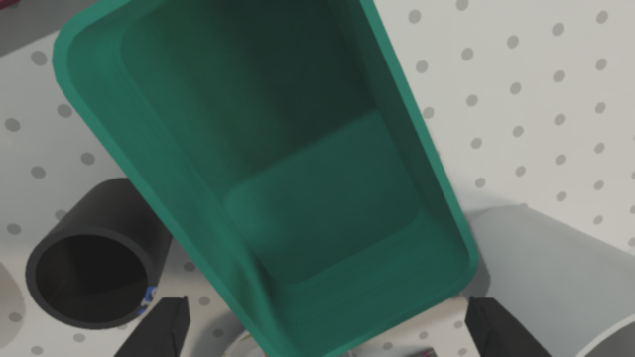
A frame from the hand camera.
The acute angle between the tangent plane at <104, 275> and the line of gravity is 1°.
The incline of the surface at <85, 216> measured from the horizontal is 89°.
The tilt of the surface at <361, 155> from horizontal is 0°.
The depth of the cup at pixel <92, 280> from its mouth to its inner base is 49 mm.
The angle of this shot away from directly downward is 23°.
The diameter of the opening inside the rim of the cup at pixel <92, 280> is 40 mm.
